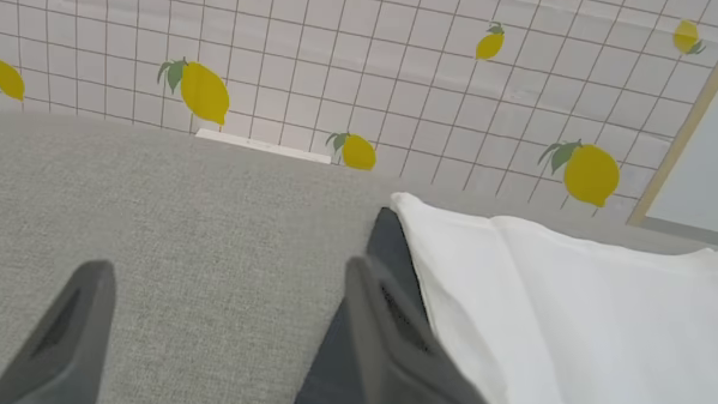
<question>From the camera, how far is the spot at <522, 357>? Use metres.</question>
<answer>Depth: 0.280 m.</answer>
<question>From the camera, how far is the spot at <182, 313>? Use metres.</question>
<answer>Depth: 0.247 m.</answer>
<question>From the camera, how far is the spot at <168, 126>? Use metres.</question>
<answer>Depth: 0.931 m.</answer>
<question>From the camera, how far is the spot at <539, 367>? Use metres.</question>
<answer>Depth: 0.277 m.</answer>
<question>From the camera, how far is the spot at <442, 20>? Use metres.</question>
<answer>Depth: 0.863 m.</answer>
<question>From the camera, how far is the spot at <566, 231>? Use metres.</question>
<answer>Depth: 0.414 m.</answer>
